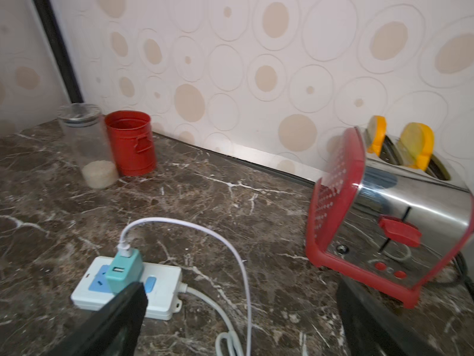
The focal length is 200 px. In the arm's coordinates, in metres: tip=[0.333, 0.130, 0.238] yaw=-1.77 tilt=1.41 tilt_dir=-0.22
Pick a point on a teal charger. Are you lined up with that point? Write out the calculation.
Teal charger: at (124, 271)
Going straight down, the gripper lands: below the picture
Error right in the picture ≈ -0.126 m
Error up in the picture ≈ 0.084 m
Picture right, in the arm's axes = (cos(yaw), sin(yaw)) = (cos(-1.77), sin(-1.77)) = (-0.198, -0.980)
Picture up, in the arm's axes = (-sin(yaw), cos(yaw)) = (0.980, -0.198)
Move = error right · picture right + error up · picture up = -0.126 · (-0.198, -0.980) + 0.084 · (0.980, -0.198) = (0.107, 0.107) m
New position = tip + move = (0.333, 0.130) + (0.107, 0.107) = (0.440, 0.237) m
Distance to move = √(0.107² + 0.107²) = 0.151 m
Lined up (within 0.02 m)? 0.151 ≥ 0.02, so no
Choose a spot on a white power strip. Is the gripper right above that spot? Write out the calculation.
White power strip: at (161, 296)
Going straight down, the gripper lands: below the picture
Error right in the picture ≈ -0.086 m
Error up in the picture ≈ 0.081 m
Picture right, in the arm's axes = (cos(yaw), sin(yaw)) = (cos(-1.77), sin(-1.77)) = (-0.198, -0.980)
Picture up, in the arm's axes = (-sin(yaw), cos(yaw)) = (0.980, -0.198)
Move = error right · picture right + error up · picture up = -0.086 · (-0.198, -0.980) + 0.081 · (0.980, -0.198) = (0.096, 0.068) m
New position = tip + move = (0.333, 0.130) + (0.096, 0.068) = (0.429, 0.198) m
Distance to move = √(0.096² + 0.068²) = 0.118 m
Lined up (within 0.02 m)? 0.118 ≥ 0.02, so no
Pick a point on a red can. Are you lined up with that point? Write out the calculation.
Red can: at (131, 142)
Going straight down, the gripper lands: below the picture
Error right in the picture ≈ -0.226 m
Error up in the picture ≈ 0.337 m
Picture right, in the arm's axes = (cos(yaw), sin(yaw)) = (cos(-1.77), sin(-1.77)) = (-0.198, -0.980)
Picture up, in the arm's axes = (-sin(yaw), cos(yaw)) = (0.980, -0.198)
Move = error right · picture right + error up · picture up = -0.226 · (-0.198, -0.980) + 0.337 · (0.980, -0.198) = (0.375, 0.155) m
New position = tip + move = (0.333, 0.130) + (0.375, 0.155) = (0.708, 0.285) m
Distance to move = √(0.375² + 0.155²) = 0.406 m
Lined up (within 0.02 m)? 0.406 ≥ 0.02, so no
